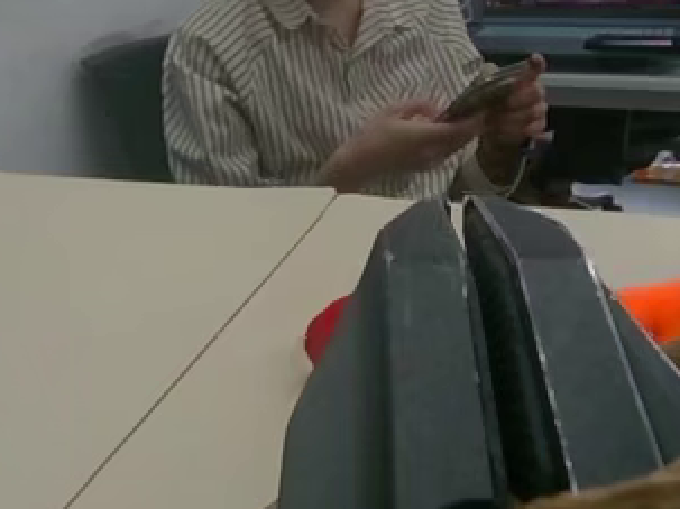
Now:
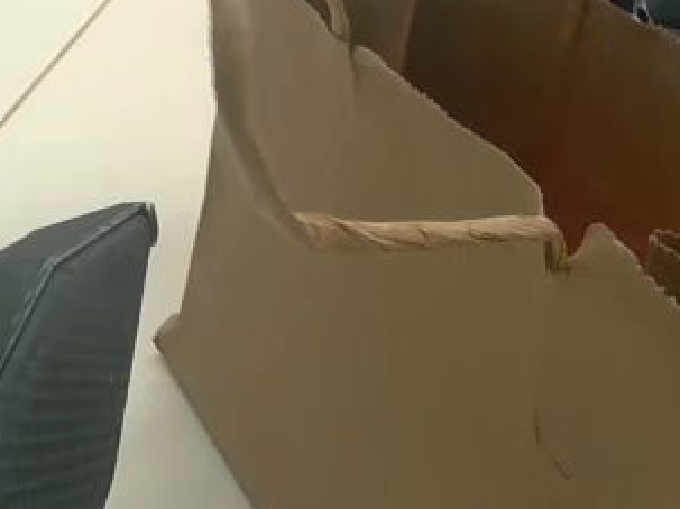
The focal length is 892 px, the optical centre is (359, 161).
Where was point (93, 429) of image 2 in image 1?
on the gripper
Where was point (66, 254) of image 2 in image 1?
on the gripper
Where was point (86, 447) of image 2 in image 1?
on the gripper
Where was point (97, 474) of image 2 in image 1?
on the gripper
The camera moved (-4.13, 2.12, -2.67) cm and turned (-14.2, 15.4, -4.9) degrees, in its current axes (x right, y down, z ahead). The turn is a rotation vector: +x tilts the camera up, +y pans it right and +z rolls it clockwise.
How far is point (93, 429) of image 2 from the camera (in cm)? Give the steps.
Same point in image 1: it moves with the camera, so can't triangulate
Depth by eye ≈ 7.8 cm
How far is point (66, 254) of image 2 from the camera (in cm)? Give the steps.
Same point in image 1: it moves with the camera, so can't triangulate
Depth by eye ≈ 7.9 cm
